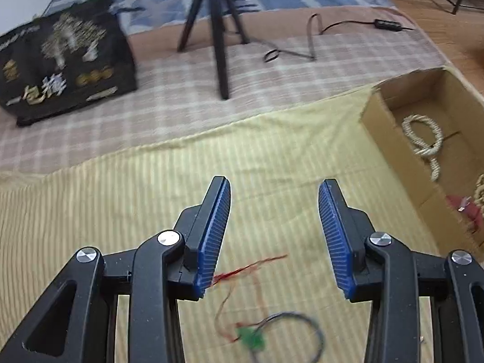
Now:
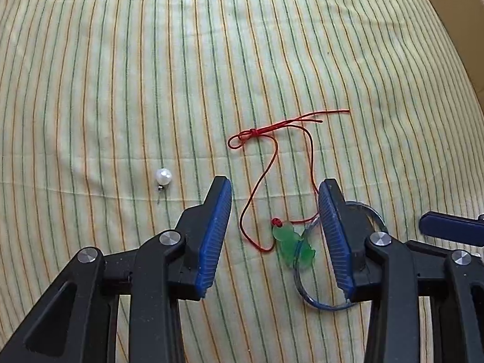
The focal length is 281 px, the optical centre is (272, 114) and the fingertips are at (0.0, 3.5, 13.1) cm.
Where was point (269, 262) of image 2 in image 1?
[237, 346]
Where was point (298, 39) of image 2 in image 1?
[250, 211]
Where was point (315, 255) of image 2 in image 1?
[265, 343]
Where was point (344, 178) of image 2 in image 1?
[284, 297]
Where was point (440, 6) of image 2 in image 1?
[379, 140]
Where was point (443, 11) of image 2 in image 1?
[381, 145]
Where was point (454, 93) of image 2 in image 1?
[389, 218]
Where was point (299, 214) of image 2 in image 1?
[253, 319]
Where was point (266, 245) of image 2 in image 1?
[234, 336]
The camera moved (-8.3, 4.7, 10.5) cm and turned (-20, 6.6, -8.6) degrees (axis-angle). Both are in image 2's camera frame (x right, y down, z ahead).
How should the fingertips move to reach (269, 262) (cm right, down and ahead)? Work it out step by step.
In image 1: (237, 346)
Lens distortion: too large to triangulate
Estimated depth ≈ 14.0 cm
Right of the camera ≈ -0.2 cm
Down from the camera ≈ 8.2 cm
Offset = (right, down, depth) − fingertips = (-0.2, 8.2, 14.0) − (0.0, 3.5, 13.1) = (-0.2, 4.7, 0.9) cm
Would closing now pinch that exact spot? no
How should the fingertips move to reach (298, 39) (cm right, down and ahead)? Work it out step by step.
In image 1: (250, 211)
Lens distortion: small
Without the rotation = (250, 211) rotated by (20, -6.6, 8.6) degrees = (212, 104)
Disparity in x = 212 − 298 = -86 px
Pixels from centre = 212 − 272 = -60 px
Depth = (focal length × move right − pixels from centre × move ahead) / disparity = (281 × (-8.3) − (-60) × 10.5) / (-86) = (-2332.3 − (-630)) / (-86) = -1702.3 / (-86) = 19.8 cm
Right of the camera = (x − centre x) × depth / focal length = (298 − 272) × 19.8 / 281 = 1.8 cm
Down from the camera = (y − centre y) × depth / focal length = (39 − 114) × 19.8 / 281 = -5.3 cm
Offset = (right, down, depth) − fingertips = (1.8, -5.3, 19.8) − (0.0, 3.5, 13.1) = (1.8, -8.8, 6.7) cm
Would closing now pinch that exact spot? no
